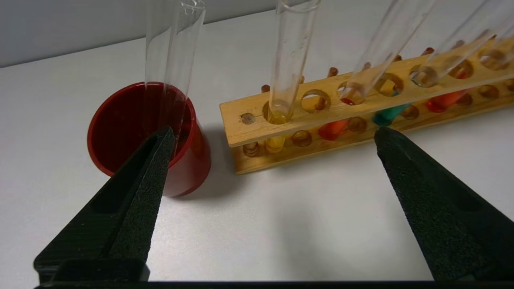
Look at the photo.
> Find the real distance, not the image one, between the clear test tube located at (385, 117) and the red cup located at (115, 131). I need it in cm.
Looks like 24.3 centimetres.
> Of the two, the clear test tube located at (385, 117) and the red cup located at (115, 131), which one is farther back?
I'd go with the clear test tube.
